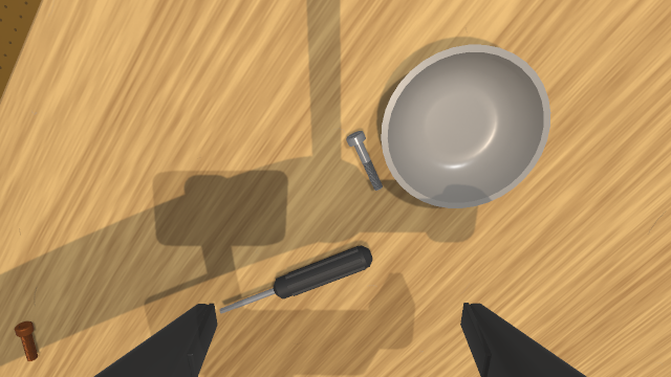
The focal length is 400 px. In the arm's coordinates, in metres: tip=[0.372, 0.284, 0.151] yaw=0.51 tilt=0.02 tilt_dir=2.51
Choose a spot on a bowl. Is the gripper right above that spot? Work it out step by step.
Bowl: at (466, 126)
Going straight down, the gripper lands at: (339, 224)
Offset right in the image ~ 0.064 m
Offset up in the image ~ 0.057 m
Image right, in the arm's axes = (cos(yaw), sin(yaw)) = (cos(0.51), sin(0.51)) = (0.873, 0.488)
Image up, in the arm's axes = (-sin(yaw), cos(yaw)) = (-0.488, 0.873)
Move = offset right * image right + offset up * image up = 0.064 * (0.873, 0.488) + 0.057 * (-0.488, 0.873) = (0.028, 0.081) m
Goal = tip + move = (0.372, 0.284) + (0.028, 0.081) = (0.400, 0.365) m
Length of the move = sqrt(0.028**2 + 0.081**2) = 0.086 m
Lined up (within 0.02 m)? 0.086 >= 0.02, so no
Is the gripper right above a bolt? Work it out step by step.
Bolt: at (364, 157)
Going straight down, the gripper lands at: (339, 224)
Offset right in the image ~ 0.013 m
Offset up in the image ~ 0.042 m
Image right, in the arm's axes = (cos(yaw), sin(yaw)) = (cos(0.51), sin(0.51)) = (0.873, 0.488)
Image up, in the arm's axes = (-sin(yaw), cos(yaw)) = (-0.488, 0.873)
Move = offset right * image right + offset up * image up = 0.013 * (0.873, 0.488) + 0.042 * (-0.488, 0.873) = (-0.009, 0.043) m
Goal = tip + move = (0.372, 0.284) + (-0.009, 0.043) = (0.363, 0.327) m
Length of the move = sqrt((-0.009)**2 + 0.043**2) = 0.044 m
Lined up (within 0.02 m)? 0.044 >= 0.02, so no
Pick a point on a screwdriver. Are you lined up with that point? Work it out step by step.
Screwdriver: at (314, 275)
Going straight down, the gripper lands at: (339, 224)
Offset right in the image ~ -0.014 m
Offset up in the image ~ -0.025 m
Image right, in the arm's axes = (cos(yaw), sin(yaw)) = (cos(0.51), sin(0.51)) = (0.873, 0.488)
Image up, in the arm's axes = (-sin(yaw), cos(yaw)) = (-0.488, 0.873)
Move = offset right * image right + offset up * image up = -0.014 * (0.873, 0.488) + (-0.025) * (-0.488, 0.873) = (0.000, -0.029) m
Goal = tip + move = (0.372, 0.284) + (0.000, -0.029) = (0.372, 0.255) m
Length of the move = sqrt(0.000**2 + (-0.029)**2) = 0.029 m
Lined up (within 0.02 m)? 0.029 >= 0.02, so no
